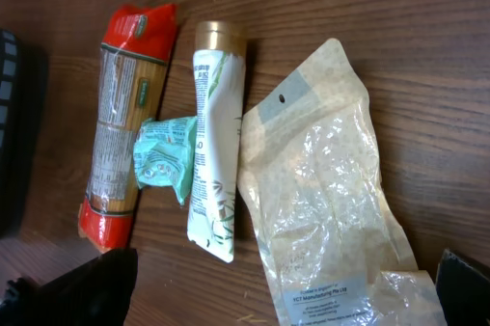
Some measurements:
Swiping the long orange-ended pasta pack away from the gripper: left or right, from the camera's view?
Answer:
left
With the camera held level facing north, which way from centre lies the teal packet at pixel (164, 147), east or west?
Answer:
west
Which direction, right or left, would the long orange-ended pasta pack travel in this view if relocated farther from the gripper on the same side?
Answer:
left
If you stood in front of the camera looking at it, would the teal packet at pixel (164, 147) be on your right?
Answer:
yes
